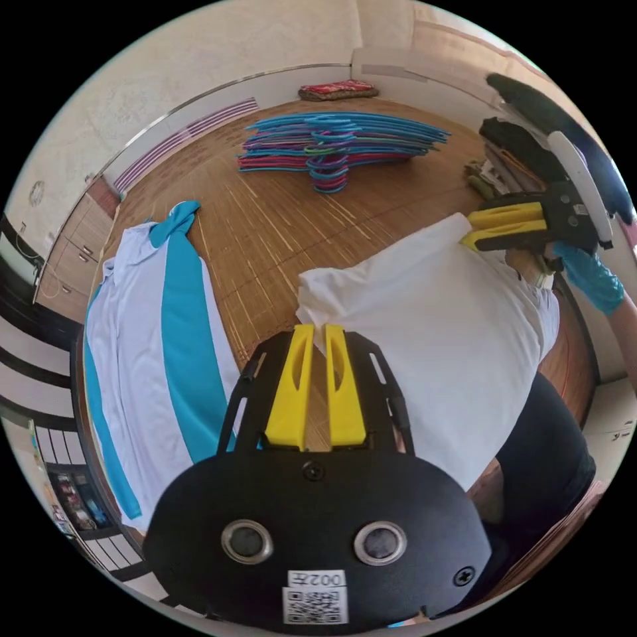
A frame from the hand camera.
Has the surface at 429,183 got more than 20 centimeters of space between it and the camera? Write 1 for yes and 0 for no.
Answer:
1
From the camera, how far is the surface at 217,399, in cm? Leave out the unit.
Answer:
19.5
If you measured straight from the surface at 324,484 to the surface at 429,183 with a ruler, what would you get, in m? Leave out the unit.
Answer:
0.498
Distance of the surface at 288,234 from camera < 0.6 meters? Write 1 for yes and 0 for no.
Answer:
1
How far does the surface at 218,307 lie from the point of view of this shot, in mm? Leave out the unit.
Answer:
238
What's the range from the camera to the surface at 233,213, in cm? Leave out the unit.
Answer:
30.8
